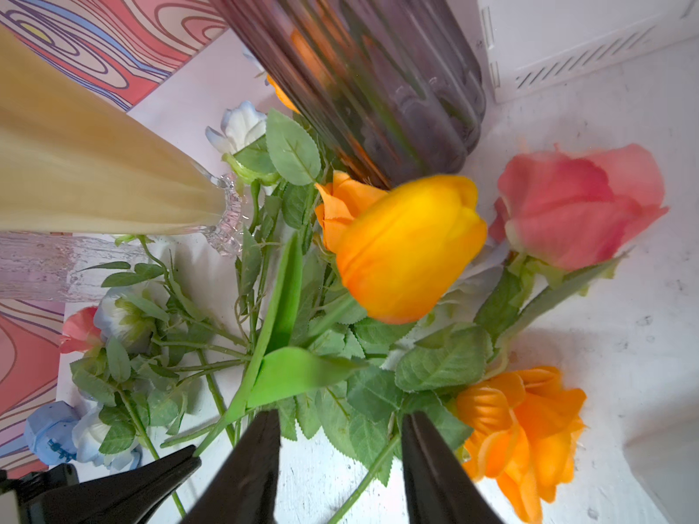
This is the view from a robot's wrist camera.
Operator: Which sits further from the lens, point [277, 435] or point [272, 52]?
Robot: Point [272, 52].
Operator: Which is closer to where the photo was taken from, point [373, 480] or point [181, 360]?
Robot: Point [373, 480].
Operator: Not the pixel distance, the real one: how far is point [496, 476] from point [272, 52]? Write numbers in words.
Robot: One hundred ninety-eight millimetres.
